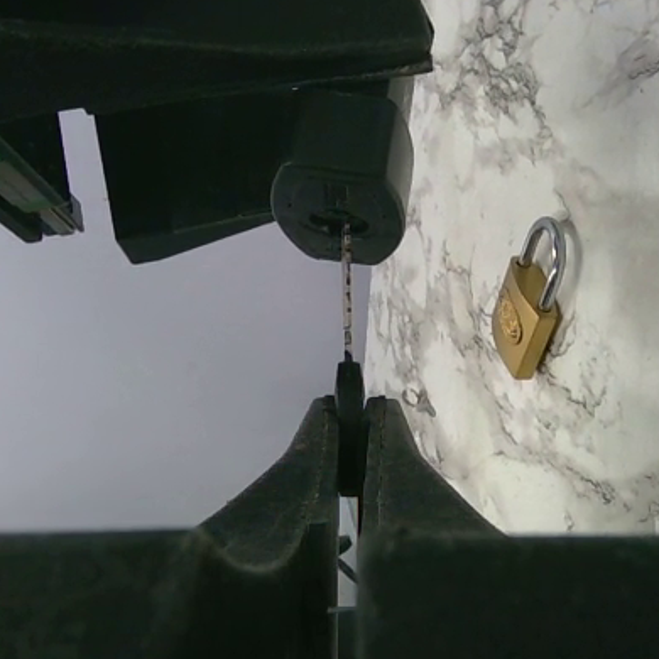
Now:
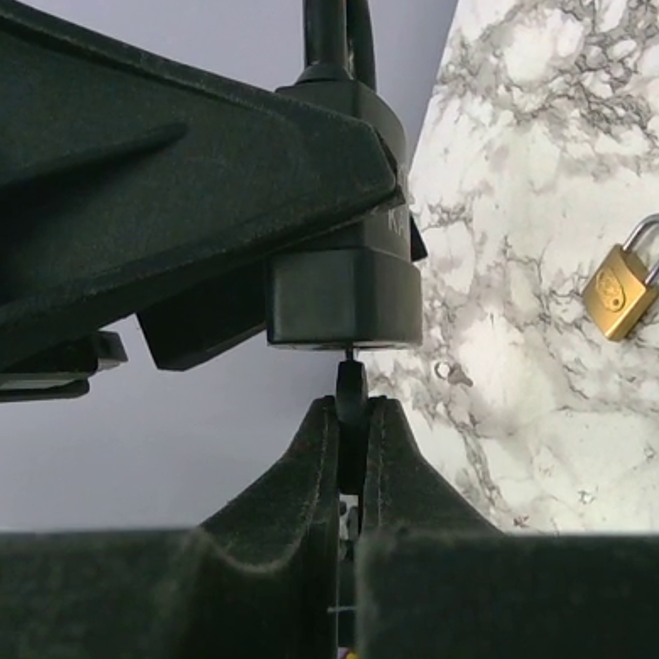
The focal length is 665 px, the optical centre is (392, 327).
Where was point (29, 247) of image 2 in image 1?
moved
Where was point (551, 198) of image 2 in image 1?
[472, 196]
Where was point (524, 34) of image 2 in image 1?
[439, 1]
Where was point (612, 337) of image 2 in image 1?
[518, 375]
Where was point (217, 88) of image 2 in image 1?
moved
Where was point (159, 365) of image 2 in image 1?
moved
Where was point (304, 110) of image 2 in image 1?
moved
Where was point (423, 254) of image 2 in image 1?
moved
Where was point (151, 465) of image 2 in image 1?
[184, 510]
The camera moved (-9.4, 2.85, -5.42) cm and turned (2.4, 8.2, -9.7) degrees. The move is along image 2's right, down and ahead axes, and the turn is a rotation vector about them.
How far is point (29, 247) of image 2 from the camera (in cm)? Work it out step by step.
In image 1: it moved, so can't triangulate
Depth ≈ 11.1 cm
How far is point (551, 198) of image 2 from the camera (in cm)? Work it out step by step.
In image 1: (472, 196)
Lens distortion: small
Without the rotation = (472, 196) rotated by (-2.4, -8.2, 9.7) degrees = (395, 233)
Disparity in x = 395 − 551 = -156 px
Pixels from centre = 395 − 392 = 3 px
Depth = (focal length × move right − pixels from centre × move ahead) ÷ disparity = (665 × (-9.4) − 3 × (-5.42)) ÷ (-156) = (-6251 − (-16.26)) ÷ (-156) = -6234.74 ÷ (-156) = 40.0 cm
